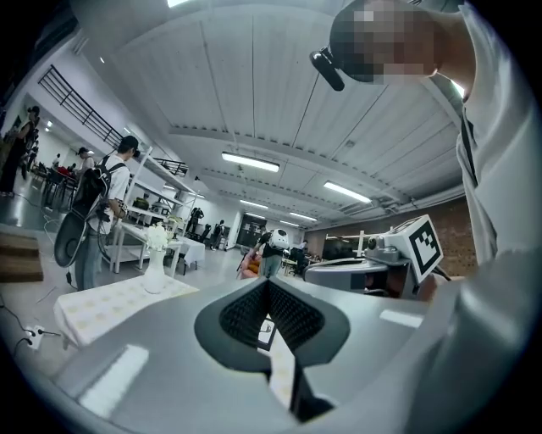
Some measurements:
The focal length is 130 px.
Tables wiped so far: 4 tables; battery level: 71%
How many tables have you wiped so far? I have wiped 4 tables so far.
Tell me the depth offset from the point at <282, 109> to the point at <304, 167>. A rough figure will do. The front-to-back separation from the point at <282, 109> back to the point at <304, 167> is 1.2 m.
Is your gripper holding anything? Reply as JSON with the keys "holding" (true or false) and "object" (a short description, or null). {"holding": false, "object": null}
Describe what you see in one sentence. A wide fisheye view past the gripper's dark fingers shows a large indoor hall with strip lights on the ceiling, a person leaning in close on the right, a cloth-covered table on the left, and several people standing around in the background.
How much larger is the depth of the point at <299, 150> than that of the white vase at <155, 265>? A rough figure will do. Compared with the white vase at <155, 265>, the point at <299, 150> is farther from the lens by 1.8 m.
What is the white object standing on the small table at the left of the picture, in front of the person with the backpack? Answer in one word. Vase
